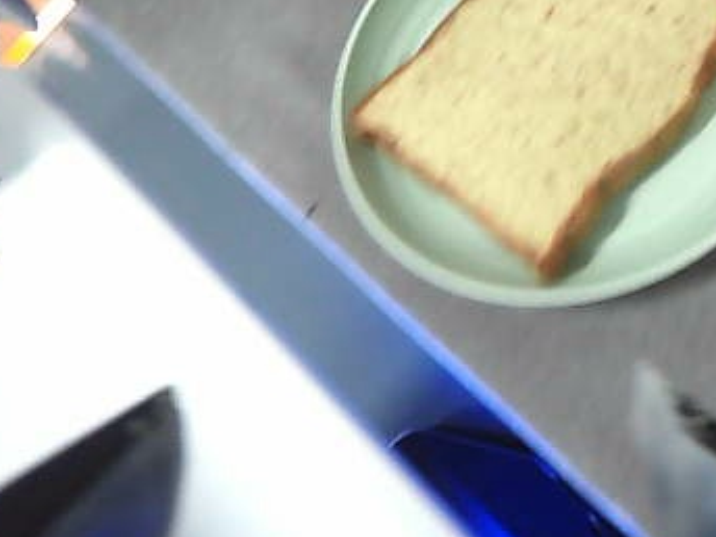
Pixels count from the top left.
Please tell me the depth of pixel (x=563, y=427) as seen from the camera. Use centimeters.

35.3 centimeters.

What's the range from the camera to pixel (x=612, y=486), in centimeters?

33.9 centimeters.

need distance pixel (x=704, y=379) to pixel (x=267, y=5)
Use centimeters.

28.8 centimeters.

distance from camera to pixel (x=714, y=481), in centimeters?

10.6 centimeters.

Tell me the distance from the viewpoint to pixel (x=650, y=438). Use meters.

0.125 meters.

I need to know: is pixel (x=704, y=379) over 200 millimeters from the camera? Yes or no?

Yes.

